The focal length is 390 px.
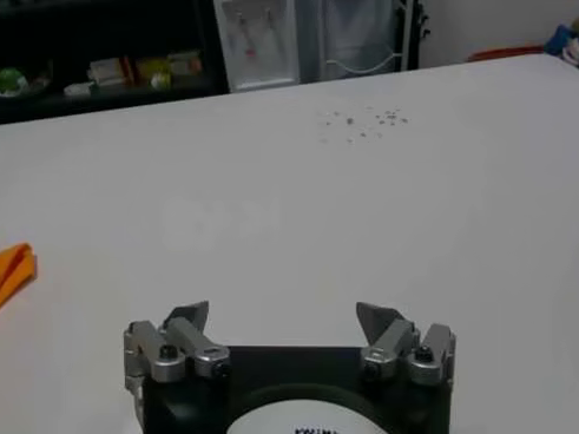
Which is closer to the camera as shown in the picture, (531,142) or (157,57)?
(531,142)

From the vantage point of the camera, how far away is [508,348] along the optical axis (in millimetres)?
256

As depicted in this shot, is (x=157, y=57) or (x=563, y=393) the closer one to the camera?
(x=563, y=393)

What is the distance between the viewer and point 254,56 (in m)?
1.547

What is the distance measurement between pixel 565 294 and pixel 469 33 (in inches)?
75.95

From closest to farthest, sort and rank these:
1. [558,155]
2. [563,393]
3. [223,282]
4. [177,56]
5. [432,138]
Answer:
[563,393] → [223,282] → [558,155] → [432,138] → [177,56]

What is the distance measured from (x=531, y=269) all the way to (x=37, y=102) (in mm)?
2012

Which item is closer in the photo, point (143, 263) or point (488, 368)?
point (488, 368)

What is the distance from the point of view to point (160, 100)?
160.5 cm

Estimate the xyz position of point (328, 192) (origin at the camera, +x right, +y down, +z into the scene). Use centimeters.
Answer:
(3.9, -2.5, 40.4)

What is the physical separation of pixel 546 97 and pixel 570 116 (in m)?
0.056

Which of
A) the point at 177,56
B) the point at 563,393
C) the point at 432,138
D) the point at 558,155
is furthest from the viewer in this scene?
the point at 177,56

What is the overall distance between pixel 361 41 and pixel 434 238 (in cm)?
176.2

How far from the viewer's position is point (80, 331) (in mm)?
294

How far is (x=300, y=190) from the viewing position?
413 mm

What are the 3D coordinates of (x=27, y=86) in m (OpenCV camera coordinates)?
(-1.171, -0.582, 1.642)

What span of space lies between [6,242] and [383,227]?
1.281ft

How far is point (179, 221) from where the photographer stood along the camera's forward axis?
1.288 ft

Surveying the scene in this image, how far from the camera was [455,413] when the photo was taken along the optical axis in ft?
0.747

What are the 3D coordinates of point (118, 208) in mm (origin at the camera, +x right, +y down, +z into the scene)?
(-192, -10, 420)

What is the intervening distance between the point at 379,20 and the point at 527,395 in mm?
1897

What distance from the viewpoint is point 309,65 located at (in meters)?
1.892

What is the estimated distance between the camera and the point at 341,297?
299 mm
